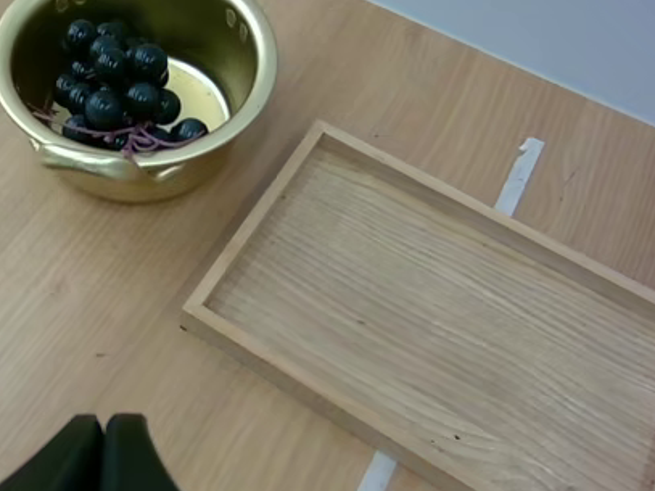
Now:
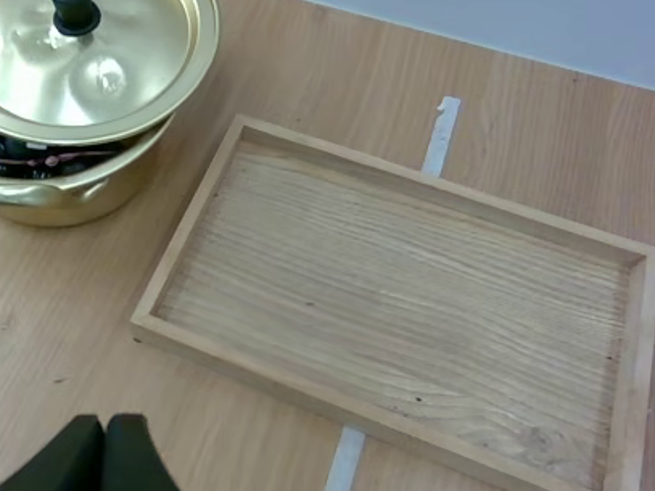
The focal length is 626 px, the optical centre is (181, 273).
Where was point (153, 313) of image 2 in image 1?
[206, 304]
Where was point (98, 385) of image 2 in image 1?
[138, 366]
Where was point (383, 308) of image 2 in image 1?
[435, 339]
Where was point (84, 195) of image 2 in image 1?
[158, 175]
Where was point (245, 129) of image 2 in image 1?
[323, 136]
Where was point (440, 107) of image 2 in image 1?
[522, 146]
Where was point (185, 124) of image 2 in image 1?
[262, 121]
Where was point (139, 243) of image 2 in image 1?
[199, 232]
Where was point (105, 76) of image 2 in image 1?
moved
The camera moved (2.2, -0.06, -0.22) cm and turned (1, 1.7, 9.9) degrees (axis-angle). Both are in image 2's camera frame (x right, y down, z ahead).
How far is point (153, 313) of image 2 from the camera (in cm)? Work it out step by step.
In image 1: (206, 304)
Lens distortion: small
Without the rotation = (206, 304) rotated by (-1, -1.7, -9.9) degrees = (193, 312)
Shift in x = 193 - 153 = 40 px
Pixels from centre = 193 - 181 = 12 px
Depth = (focal length * move right - pixels from centre * move ahead) / shift = (626 * 2.2 - 12 * (-0.22)) / 40 = (1377.2 - (-2.64)) / 40 = 1379.84 / 40 = 34.5 cm
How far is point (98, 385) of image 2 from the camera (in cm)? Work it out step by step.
In image 1: (138, 366)
Lens distortion: small
Without the rotation = (138, 366) rotated by (-1, -1.7, -9.9) degrees = (137, 385)
Shift in x = 137 - 98 = 39 px
Pixels from centre = 137 - 181 = -44 px
Depth = (focal length * move right - pixels from centre * move ahead) / shift = (626 * 2.2 - (-44) * (-0.22)) / 39 = (1377.2 - 9.68) / 39 = 1367.52 / 39 = 35.1 cm
